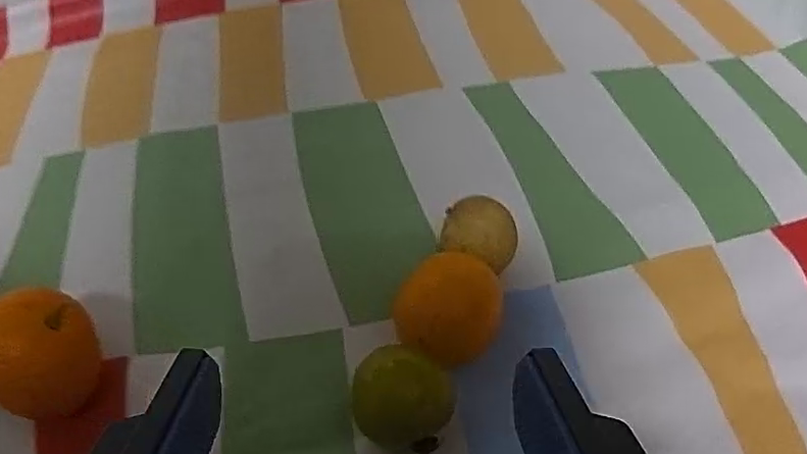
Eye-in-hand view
What gripper opening do I need for the green fruit near (399, 390) in cm? A rough figure will do.

3 centimeters

what is distance of the green fruit near (399, 390) to the camera
Use cm. A rough figure will do.

15 centimeters

The small orange near (450, 302) — depth in cm? A rough figure will do.

17 centimeters

How long would a straight line from the striped cloth near (230, 155) to the small orange near (450, 302) be in cm? A rough figure will do.

13 centimeters

